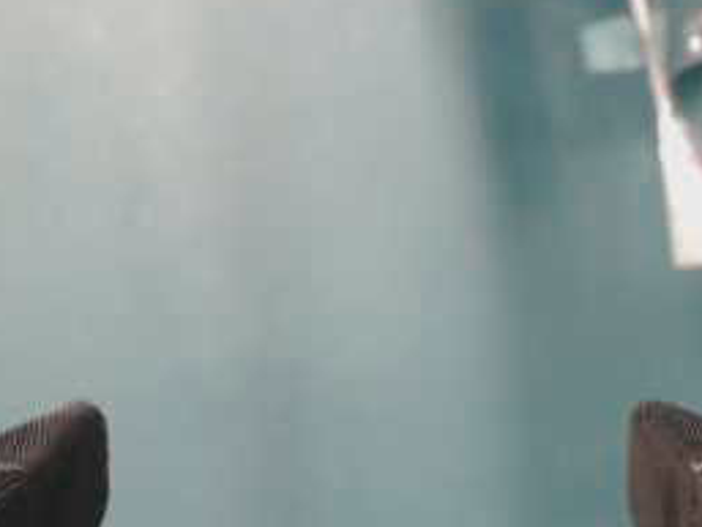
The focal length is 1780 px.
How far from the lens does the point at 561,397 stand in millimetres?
220

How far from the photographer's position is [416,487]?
0.727 feet

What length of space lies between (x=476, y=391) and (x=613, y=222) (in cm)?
2.8

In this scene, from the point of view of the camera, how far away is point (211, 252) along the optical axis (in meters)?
0.240

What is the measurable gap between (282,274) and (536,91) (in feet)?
0.135

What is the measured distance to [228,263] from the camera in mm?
238

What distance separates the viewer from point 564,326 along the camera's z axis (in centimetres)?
22.3

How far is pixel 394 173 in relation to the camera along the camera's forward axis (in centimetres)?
23.6

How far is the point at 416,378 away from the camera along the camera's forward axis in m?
0.226

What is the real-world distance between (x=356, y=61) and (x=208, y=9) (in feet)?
0.078

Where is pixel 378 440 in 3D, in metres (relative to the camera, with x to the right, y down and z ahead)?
(0.003, 0.023, 0.225)

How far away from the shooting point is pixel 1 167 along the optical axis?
0.827ft

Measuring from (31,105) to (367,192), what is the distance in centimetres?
5.2

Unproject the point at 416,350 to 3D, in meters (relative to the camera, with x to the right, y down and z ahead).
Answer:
(0.008, 0.011, 0.227)

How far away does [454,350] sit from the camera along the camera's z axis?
22.6cm

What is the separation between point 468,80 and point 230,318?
0.146 feet

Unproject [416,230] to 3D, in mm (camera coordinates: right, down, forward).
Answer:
(9, -4, 233)
